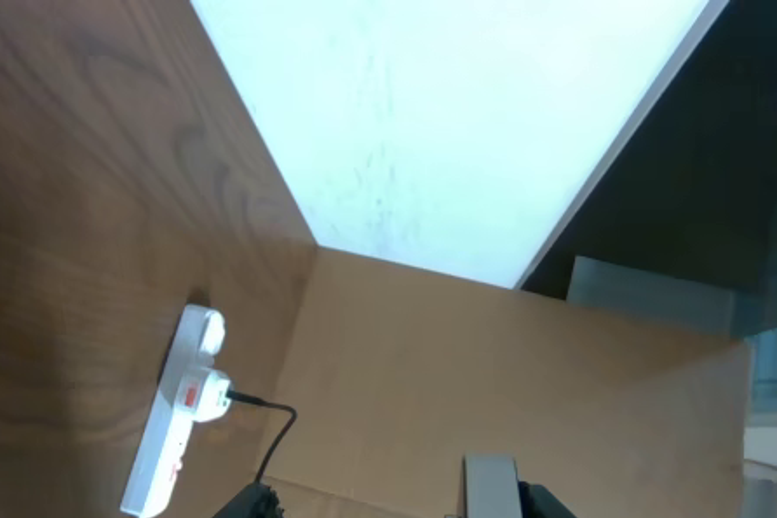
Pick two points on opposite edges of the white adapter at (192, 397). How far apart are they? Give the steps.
Actual size ≈ 20.6 cm
Edge pixels: (155, 515), (219, 312)
Size in pixels = √((219 − 155)² + (515 − 312)²) = 213 px
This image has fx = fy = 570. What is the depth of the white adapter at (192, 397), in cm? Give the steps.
Depth = focal length × actual size / size in pixels = 570 × 20.6 / 213 = 55.1 cm
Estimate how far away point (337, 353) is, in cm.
96.8
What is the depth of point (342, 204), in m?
0.802
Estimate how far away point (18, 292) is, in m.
0.336
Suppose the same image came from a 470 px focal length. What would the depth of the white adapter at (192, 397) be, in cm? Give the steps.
Depth = focal length × actual size / size in pixels = 470 × 20.6 / 213 = 45.5 cm
